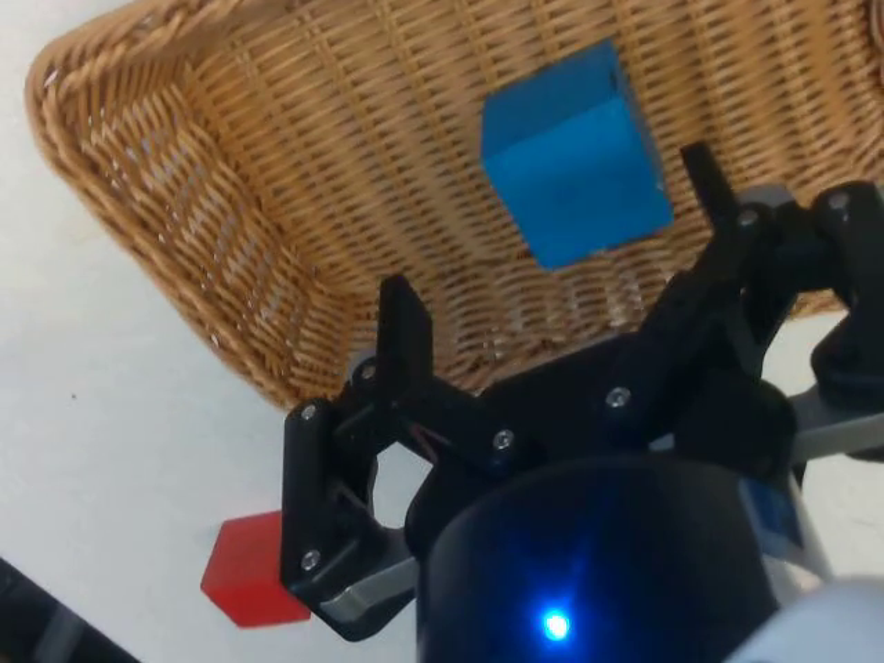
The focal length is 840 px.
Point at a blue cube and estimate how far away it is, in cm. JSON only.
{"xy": [576, 154], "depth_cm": 27.5}
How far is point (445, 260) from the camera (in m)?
0.366
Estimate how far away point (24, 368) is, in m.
0.459
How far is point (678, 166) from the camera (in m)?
0.328
